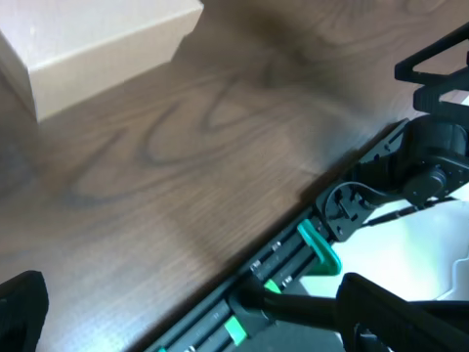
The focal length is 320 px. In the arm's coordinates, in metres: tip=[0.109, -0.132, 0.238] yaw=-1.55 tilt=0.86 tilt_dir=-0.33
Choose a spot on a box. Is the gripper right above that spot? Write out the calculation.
Box: pixel (67, 47)
Spot straight below the gripper: (94, 286)
Error right in the image ≈ -0.052 m
Error up in the image ≈ 0.188 m
Image right, in the arm's axes = (cos(yaw), sin(yaw)) = (cos(-1.55), sin(-1.55)) = (0.021, -1.000)
Image up, in the arm's axes = (-sin(yaw), cos(yaw)) = (1.000, 0.021)
Move = error right × image right + error up × image up = -0.052 × (0.021, -1.000) + 0.188 × (1.000, 0.021) = (0.187, 0.056) m
Target = tip + move = (0.109, -0.132) + (0.187, 0.056) = (0.296, -0.076) m
Length of the move = √(0.187² + 0.056²) = 0.195 m
Lined up (within 0.02 m)? 0.195 ≥ 0.02, so no
